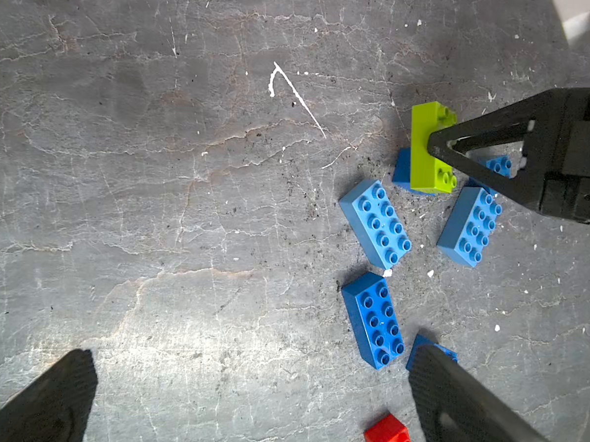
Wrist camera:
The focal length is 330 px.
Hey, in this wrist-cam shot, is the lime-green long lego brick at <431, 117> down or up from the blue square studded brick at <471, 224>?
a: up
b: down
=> a
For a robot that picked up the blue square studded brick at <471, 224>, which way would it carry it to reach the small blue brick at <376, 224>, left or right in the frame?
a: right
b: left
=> b
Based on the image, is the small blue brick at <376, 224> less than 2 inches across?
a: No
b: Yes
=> b
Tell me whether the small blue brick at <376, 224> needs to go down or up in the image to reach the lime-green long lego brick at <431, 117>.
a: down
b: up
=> b
